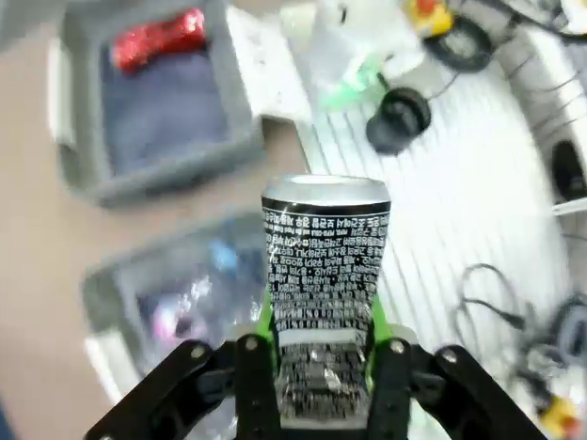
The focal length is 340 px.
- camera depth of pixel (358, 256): 0.11 m
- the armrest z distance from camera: not visible
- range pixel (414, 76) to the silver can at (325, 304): 0.51 m
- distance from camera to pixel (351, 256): 0.11 m
